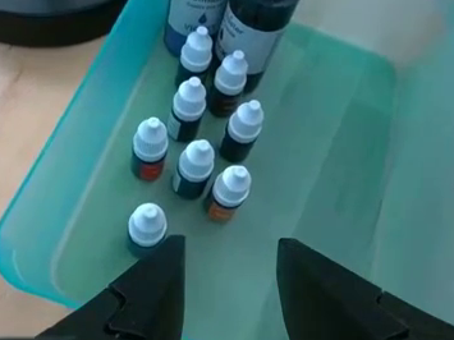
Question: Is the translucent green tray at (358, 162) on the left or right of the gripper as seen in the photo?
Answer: Relative to the gripper, the translucent green tray at (358, 162) is on the right.

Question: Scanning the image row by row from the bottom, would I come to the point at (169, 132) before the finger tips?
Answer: No.

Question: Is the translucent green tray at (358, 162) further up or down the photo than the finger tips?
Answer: In the photo, the translucent green tray at (358, 162) appears further up.

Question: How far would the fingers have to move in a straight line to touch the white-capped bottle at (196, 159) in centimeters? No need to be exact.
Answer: The distance separating the white-capped bottle at (196, 159) from the fingertips is 10 centimetres.

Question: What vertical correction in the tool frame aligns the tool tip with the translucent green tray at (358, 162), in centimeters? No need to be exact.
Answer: The gripper's vertical error to the translucent green tray at (358, 162), expressed in its own frame, is 2 centimetres down.

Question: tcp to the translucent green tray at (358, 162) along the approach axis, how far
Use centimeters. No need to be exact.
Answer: The along-axis distance from the fingertips to the translucent green tray at (358, 162) works out to 16 centimetres.

